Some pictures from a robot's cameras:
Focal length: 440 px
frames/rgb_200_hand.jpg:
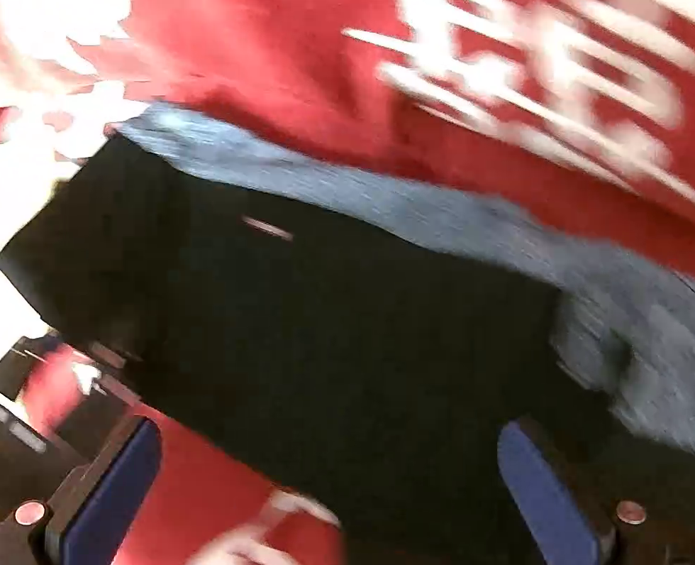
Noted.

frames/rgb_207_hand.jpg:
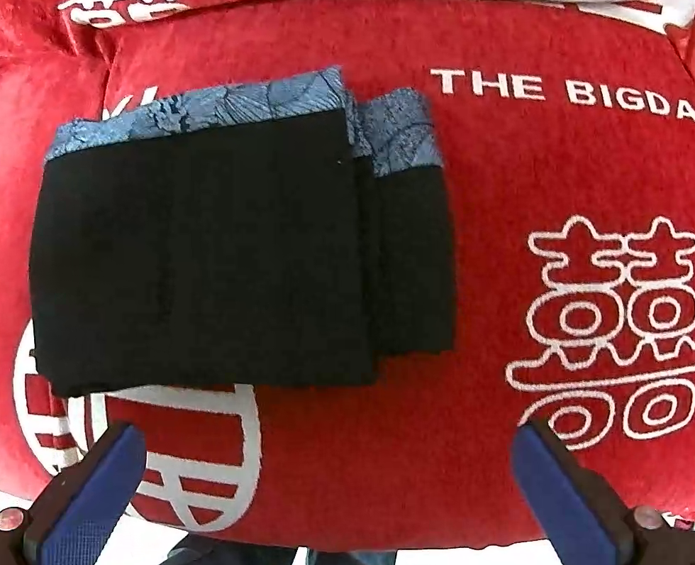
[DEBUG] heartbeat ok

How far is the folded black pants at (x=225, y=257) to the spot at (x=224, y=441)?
14.4 centimetres
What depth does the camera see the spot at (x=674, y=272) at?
28.0 centimetres
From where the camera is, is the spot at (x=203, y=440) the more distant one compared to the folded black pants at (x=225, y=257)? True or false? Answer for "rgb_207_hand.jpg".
True
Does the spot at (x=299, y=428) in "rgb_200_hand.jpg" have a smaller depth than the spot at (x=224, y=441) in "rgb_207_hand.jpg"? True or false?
True
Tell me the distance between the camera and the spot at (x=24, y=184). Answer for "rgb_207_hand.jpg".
35.5 centimetres
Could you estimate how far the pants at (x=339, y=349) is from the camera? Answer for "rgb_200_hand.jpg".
23.1 centimetres
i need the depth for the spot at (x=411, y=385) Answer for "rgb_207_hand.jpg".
29.0 centimetres
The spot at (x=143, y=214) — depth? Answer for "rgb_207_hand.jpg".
26.2 centimetres
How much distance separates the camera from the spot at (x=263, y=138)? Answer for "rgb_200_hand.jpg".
30.1 centimetres
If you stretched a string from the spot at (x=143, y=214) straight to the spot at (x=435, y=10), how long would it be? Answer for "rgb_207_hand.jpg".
31.0 centimetres
